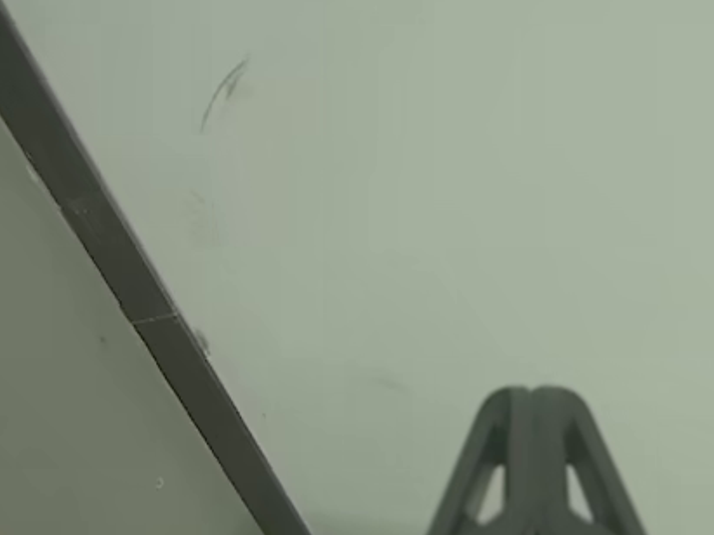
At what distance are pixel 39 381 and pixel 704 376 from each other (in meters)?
0.488

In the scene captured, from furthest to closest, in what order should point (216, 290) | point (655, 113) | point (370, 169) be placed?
point (216, 290)
point (370, 169)
point (655, 113)

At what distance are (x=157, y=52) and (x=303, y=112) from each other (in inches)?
4.11

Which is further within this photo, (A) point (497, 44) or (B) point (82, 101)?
(B) point (82, 101)

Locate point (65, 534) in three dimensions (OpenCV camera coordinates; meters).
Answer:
(-0.208, 0.195, 0.651)

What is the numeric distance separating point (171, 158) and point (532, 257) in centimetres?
27.1

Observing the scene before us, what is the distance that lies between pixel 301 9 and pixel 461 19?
10.3cm

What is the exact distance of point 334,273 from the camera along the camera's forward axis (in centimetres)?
66.3

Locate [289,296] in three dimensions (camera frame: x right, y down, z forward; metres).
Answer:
(-0.049, 0.023, 0.691)

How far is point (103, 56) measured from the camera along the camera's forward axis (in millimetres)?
635

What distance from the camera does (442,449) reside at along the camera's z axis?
28.37 inches

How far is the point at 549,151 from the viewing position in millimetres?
553

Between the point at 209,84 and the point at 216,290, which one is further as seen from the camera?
the point at 216,290

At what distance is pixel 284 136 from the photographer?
619 mm

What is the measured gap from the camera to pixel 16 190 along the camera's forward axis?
0.679 m

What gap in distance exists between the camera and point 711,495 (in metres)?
0.648

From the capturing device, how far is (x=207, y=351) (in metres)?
0.750

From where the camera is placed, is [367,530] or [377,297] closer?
[377,297]

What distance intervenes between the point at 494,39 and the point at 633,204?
0.140m

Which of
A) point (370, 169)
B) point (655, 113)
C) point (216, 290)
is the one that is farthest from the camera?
point (216, 290)

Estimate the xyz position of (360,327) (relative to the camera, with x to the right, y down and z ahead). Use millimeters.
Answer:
(5, 47, 682)

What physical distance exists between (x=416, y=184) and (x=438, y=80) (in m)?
0.078

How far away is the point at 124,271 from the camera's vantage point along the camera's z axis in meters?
0.727
